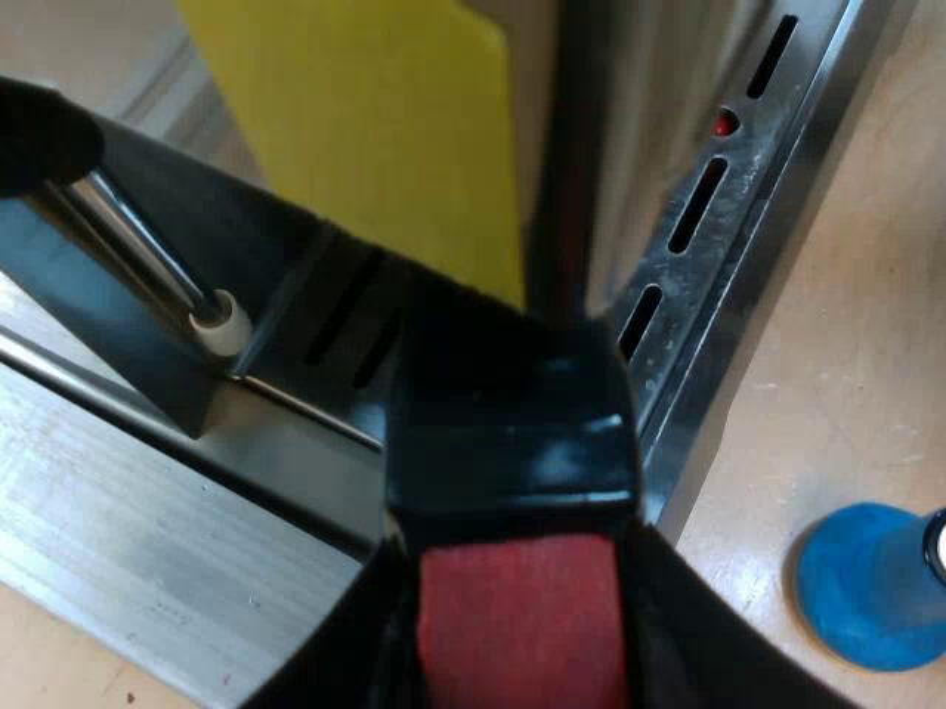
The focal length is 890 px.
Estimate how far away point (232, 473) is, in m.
0.25
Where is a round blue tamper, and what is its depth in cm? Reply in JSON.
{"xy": [868, 572], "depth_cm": 26.2}
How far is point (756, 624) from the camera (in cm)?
28.2
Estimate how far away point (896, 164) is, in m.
0.34
